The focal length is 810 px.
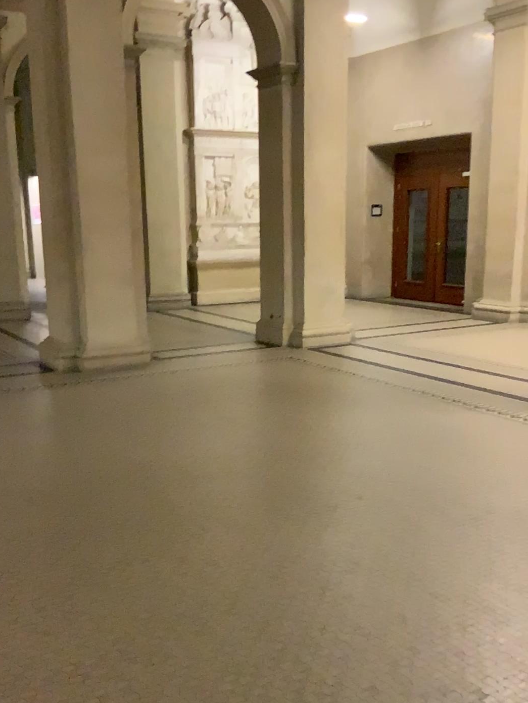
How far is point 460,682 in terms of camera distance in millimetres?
2561

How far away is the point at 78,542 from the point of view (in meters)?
3.73

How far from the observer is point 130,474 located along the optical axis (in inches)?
185

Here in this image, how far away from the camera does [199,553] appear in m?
3.58

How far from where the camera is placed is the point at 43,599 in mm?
3185

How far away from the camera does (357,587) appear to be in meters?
3.24

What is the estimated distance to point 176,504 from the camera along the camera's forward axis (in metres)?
4.20

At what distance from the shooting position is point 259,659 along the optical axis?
272cm

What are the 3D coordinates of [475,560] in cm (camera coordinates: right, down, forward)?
(93, 92, 348)

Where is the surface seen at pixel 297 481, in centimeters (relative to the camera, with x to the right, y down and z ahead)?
(19, 74, 453)

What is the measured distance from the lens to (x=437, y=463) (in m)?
4.83
